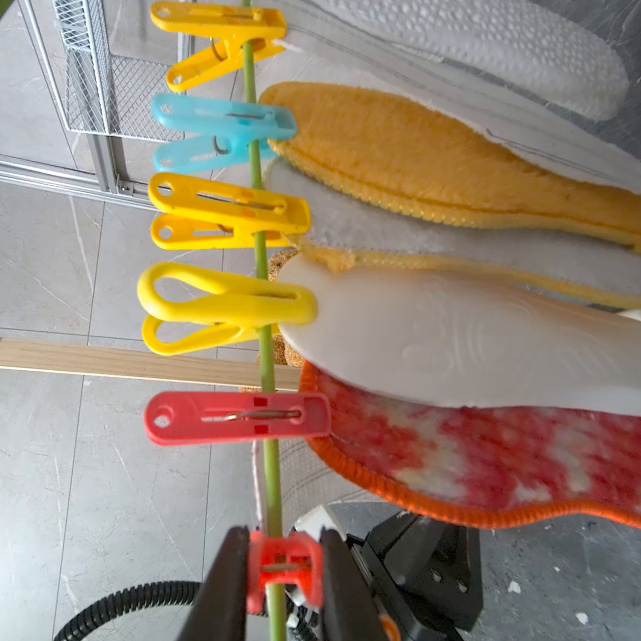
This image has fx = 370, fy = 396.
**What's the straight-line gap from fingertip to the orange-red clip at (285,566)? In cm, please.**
Approx. 0.7 cm.

